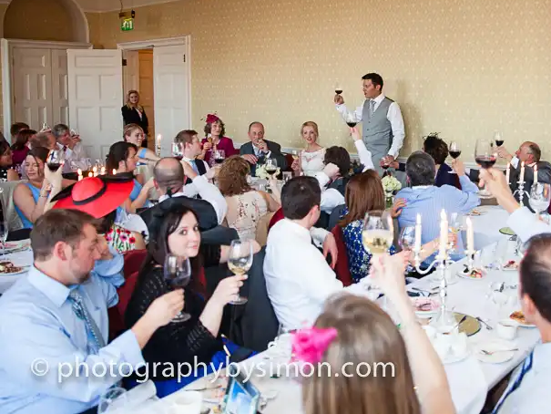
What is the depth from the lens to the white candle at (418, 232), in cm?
268.6
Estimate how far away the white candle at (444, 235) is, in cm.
275.0
